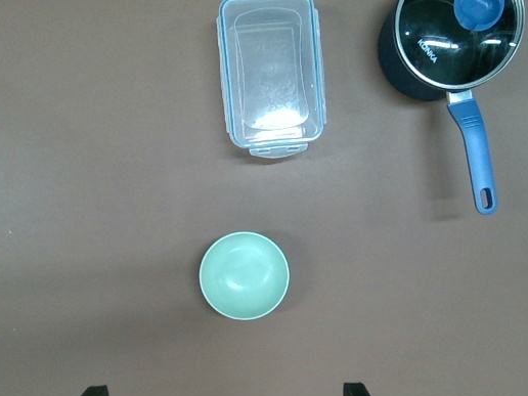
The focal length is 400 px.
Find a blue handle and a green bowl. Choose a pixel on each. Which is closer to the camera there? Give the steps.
Blue handle: pixel (476, 149), depth ≈ 53.2 cm
Green bowl: pixel (244, 275), depth ≈ 63.2 cm
Compare the depths: 53.2 < 63.2
Answer: blue handle
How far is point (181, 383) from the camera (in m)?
0.661
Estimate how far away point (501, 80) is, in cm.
60.4
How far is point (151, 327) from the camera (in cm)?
65.1
